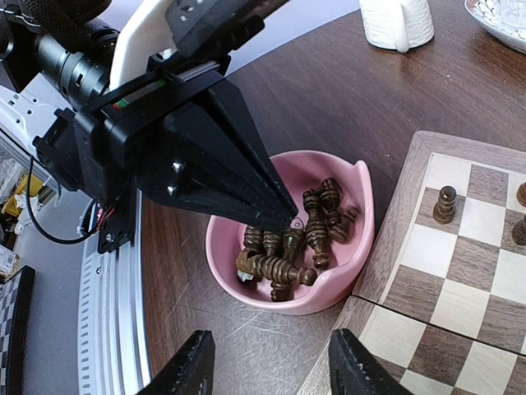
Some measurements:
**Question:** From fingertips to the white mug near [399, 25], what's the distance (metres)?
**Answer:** 0.327

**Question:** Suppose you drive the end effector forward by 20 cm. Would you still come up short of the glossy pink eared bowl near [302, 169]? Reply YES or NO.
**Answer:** NO

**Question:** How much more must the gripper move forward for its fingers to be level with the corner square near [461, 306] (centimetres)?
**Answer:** 2.5

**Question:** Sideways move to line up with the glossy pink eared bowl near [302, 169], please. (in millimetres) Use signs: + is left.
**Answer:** -27

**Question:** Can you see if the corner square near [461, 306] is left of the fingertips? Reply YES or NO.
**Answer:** NO

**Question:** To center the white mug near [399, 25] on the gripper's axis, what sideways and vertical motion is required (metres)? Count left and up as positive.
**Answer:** (-0.147, 0.163)

